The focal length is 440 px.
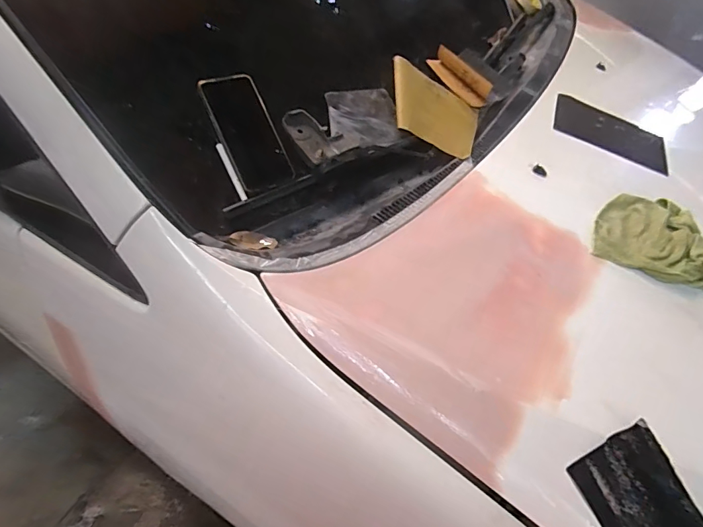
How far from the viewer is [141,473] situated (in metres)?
1.422

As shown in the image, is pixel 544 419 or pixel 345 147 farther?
pixel 345 147

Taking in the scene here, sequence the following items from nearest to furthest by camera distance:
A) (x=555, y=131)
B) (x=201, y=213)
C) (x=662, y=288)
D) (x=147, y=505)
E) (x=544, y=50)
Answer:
(x=201, y=213) → (x=662, y=288) → (x=555, y=131) → (x=544, y=50) → (x=147, y=505)

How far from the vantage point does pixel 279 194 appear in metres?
0.608

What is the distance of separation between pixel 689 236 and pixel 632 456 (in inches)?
14.70

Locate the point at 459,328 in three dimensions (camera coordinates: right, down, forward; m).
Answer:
(0.132, 0.079, 0.533)

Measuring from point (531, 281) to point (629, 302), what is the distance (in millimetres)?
153

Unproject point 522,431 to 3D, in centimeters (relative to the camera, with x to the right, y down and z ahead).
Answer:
(19.2, 18.9, 49.2)

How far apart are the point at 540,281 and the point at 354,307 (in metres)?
0.258

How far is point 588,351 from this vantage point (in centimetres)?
55.0

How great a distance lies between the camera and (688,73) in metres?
1.856

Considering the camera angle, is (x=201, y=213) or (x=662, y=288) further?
(x=662, y=288)

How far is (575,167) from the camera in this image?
0.760 m

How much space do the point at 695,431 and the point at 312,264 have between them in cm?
50.4

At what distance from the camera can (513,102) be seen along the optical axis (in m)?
0.882

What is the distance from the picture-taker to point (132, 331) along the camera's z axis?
801 millimetres

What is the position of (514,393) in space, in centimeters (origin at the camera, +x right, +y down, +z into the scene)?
(18.9, 15.1, 50.9)

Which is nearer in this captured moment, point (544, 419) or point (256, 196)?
point (544, 419)

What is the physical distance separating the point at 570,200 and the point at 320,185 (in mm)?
409

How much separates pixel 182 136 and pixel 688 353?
72.3cm

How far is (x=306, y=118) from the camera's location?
0.657 metres

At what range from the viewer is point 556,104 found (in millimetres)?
885

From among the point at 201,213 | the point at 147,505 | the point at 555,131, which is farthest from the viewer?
the point at 147,505
